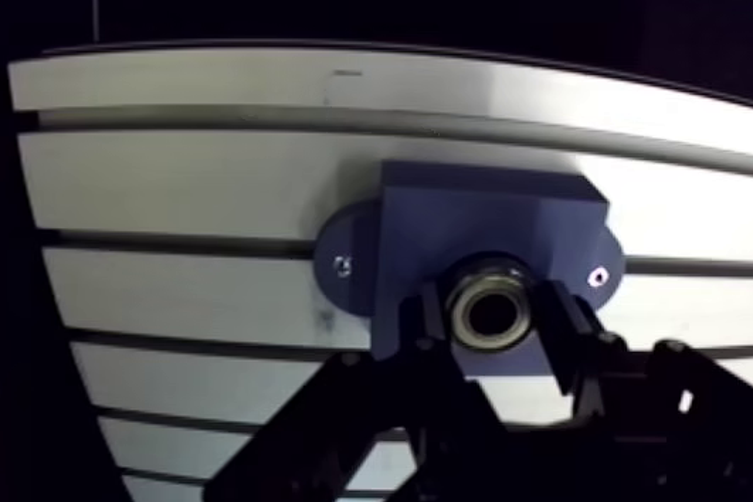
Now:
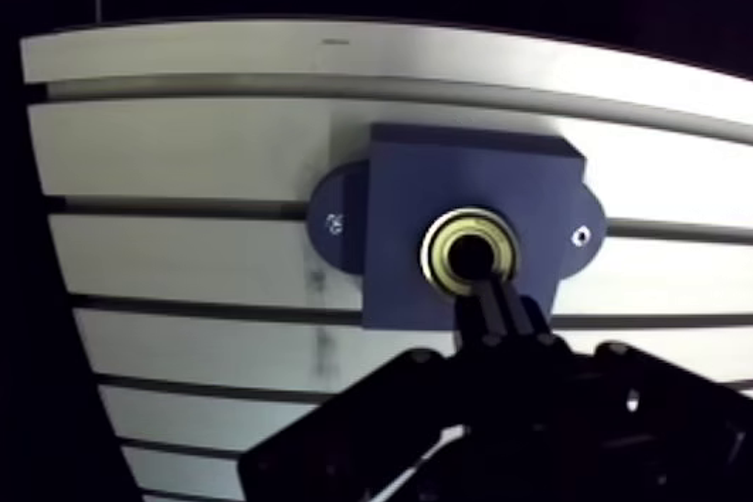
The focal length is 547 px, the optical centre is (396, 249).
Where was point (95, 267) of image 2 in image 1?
[92, 301]
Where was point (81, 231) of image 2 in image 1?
[77, 266]
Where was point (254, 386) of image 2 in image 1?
[258, 421]
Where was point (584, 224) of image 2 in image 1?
[602, 265]
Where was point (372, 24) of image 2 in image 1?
[384, 55]
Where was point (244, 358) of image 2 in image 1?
[248, 394]
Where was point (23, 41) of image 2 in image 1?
[11, 66]
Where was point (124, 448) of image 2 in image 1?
[124, 477]
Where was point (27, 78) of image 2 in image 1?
[16, 106]
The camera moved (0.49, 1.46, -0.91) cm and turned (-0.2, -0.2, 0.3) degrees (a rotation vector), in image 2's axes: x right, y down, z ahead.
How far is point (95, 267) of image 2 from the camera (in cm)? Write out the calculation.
Match in image 1: (92, 301)
Lens distortion: too large to triangulate
Estimated depth ≈ 21.9 cm
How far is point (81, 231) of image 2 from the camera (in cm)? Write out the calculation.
Match in image 1: (77, 266)
Lens distortion: too large to triangulate
Estimated depth ≈ 21.0 cm
